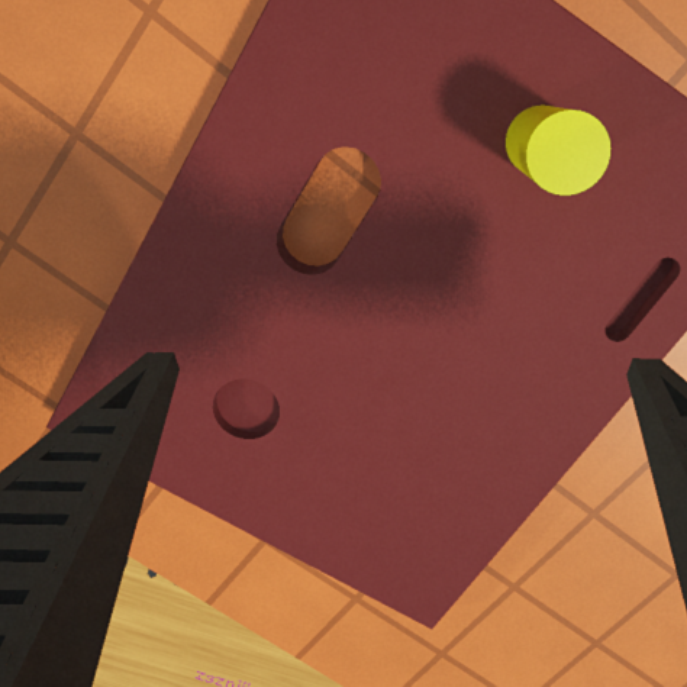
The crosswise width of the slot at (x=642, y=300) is 0.007 m.
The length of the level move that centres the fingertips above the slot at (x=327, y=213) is 0.027 m.
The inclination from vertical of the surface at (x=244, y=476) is 90°.
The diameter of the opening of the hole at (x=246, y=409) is 0.019 m.
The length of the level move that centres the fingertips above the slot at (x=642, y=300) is 0.061 m.
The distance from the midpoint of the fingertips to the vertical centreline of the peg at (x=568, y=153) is 0.048 m.
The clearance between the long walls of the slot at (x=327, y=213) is 0.017 m.
